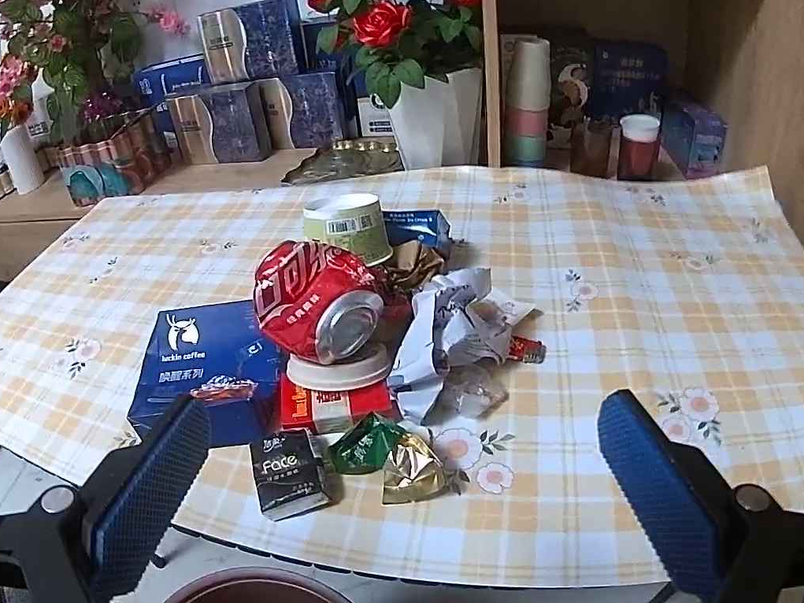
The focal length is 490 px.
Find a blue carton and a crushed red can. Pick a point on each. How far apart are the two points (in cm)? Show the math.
Blue carton: at (209, 354), depth ≈ 43.0 cm
Crushed red can: at (319, 304), depth ≈ 36.6 cm
Gap in the image plane ≈ 13.3 cm
Depth gap = 43.0 − 36.6 = 6.4 cm
Total distance = √(gap in the image plane² + depth gap²) = √(13.3² + 6.4²) = 14.8 cm
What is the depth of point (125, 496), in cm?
6.9
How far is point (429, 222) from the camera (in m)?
0.487
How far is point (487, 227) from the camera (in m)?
0.614
